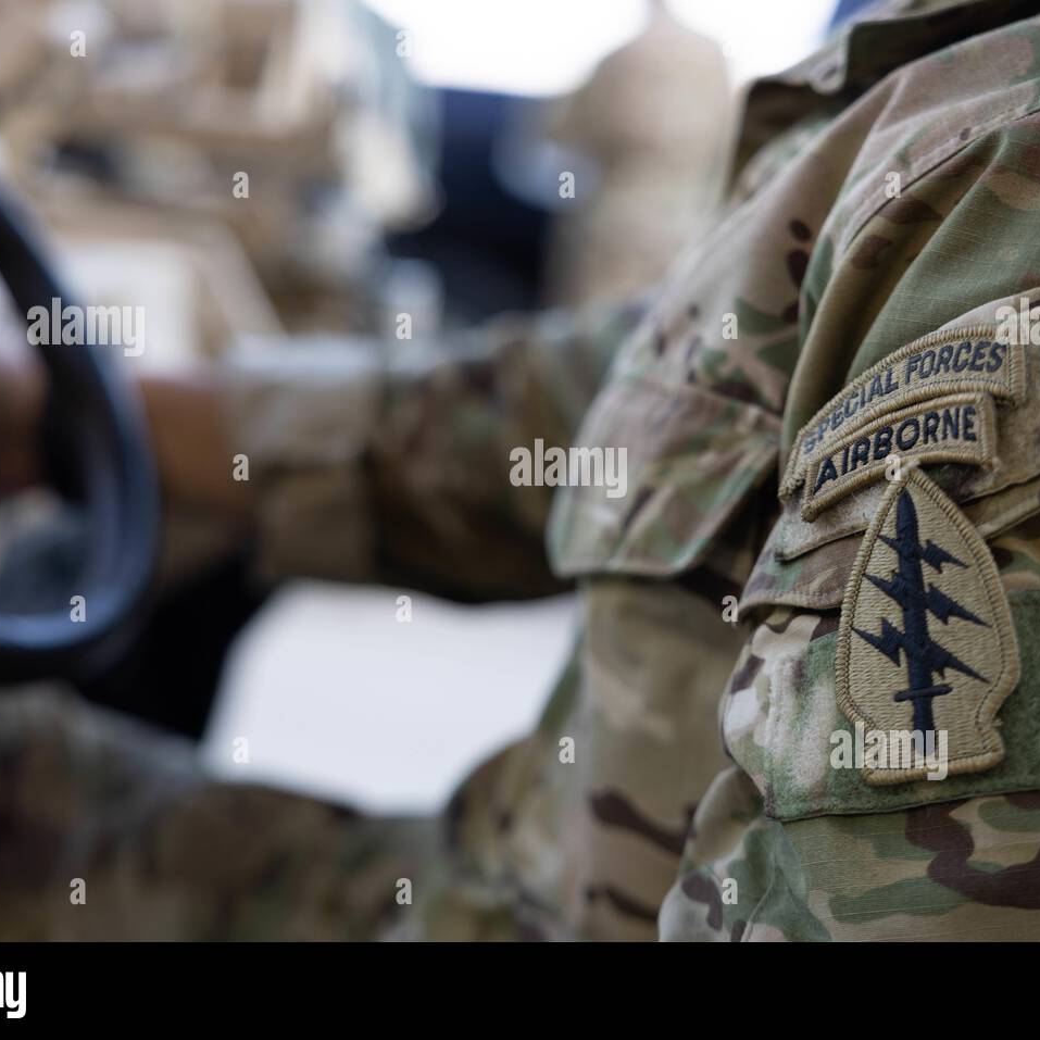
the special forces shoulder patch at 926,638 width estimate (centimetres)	4.4
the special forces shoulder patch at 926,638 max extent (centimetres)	7.6
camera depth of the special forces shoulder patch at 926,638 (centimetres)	48.6
